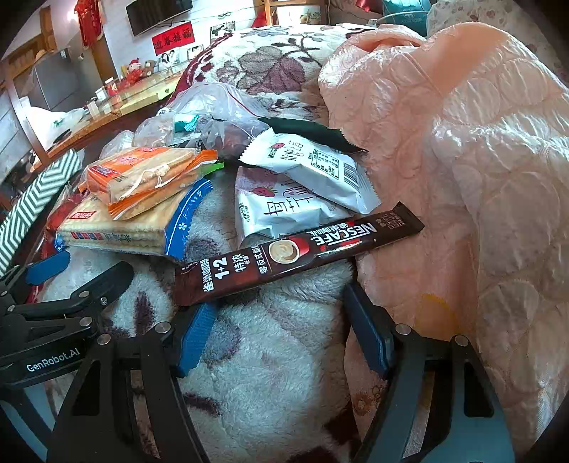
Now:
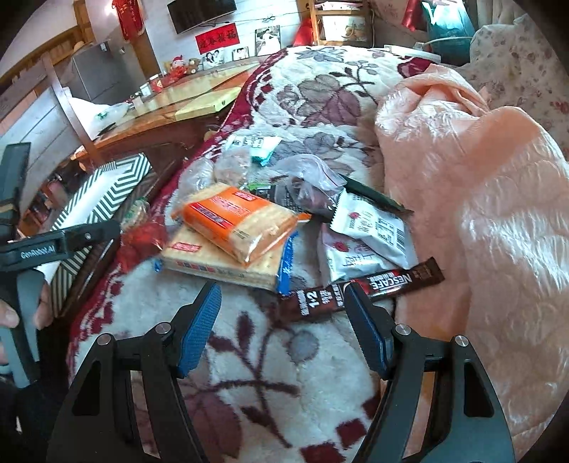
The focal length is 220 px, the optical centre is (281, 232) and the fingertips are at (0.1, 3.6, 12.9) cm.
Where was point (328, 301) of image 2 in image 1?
[243, 268]
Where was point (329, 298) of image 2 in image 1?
[245, 264]
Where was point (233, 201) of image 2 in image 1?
[133, 155]
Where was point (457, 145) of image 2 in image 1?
[411, 63]
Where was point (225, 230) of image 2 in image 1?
[106, 178]
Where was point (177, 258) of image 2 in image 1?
[71, 228]
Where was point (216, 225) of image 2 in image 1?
[102, 178]
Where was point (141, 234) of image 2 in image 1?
[56, 215]
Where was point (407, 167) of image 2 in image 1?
[354, 104]
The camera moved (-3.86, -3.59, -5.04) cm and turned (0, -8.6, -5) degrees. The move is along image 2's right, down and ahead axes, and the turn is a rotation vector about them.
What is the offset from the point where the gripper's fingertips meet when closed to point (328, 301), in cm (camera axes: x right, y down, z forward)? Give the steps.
In image 1: (243, 268)
Lens distortion: small
Corrected for the turn = (243, 268) rotated by (0, 8.6, 5) degrees = (273, 265)
Shift in x = 273 − 328 = -55 px
Pixels from centre = 273 − 281 = -8 px
Depth = (focal length × move right − pixels from centre × move ahead) / shift = (220 × (-3.86) − (-8) × (-5.04)) / (-55) = (-849.2 − 40.32) / (-55) = -889.52 / (-55) = 16.2 cm
Right of the camera ≈ 3.6 cm
Down from the camera ≈ 5.3 cm
Offset = (right, down, depth) − fingertips = (3.6, 5.3, 16.2) − (0.1, 3.6, 12.9) = (3.5, 1.7, 3.3) cm
Between the fingers? no
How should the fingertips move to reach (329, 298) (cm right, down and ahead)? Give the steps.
In image 1: (245, 264)
Lens distortion: small
Corrected for the turn = (245, 264) rotated by (0, 8.6, 5) degrees = (276, 262)
Shift in x = 276 − 329 = -53 px
Pixels from centre = 276 − 281 = -5 px
Depth = (focal length × move right − pixels from centre × move ahead) / shift = (220 × (-3.86) − (-5) × (-5.04)) / (-53) = (-849.2 − 25.2) / (-53) = -874.4 / (-53) = 16.5 cm
Right of the camera ≈ 3.7 cm
Down from the camera ≈ 5.2 cm
Offset = (right, down, depth) − fingertips = (3.7, 5.2, 16.5) − (0.1, 3.6, 12.9) = (3.6, 1.6, 3.6) cm
Between the fingers? no
